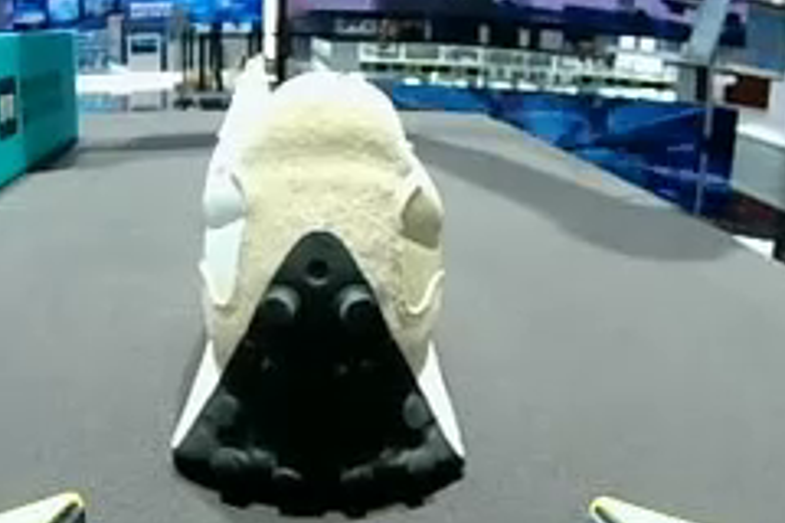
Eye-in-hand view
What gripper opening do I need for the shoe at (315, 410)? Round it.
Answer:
7 centimeters
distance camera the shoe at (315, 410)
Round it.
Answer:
19 centimeters
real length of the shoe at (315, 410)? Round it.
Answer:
13 centimeters
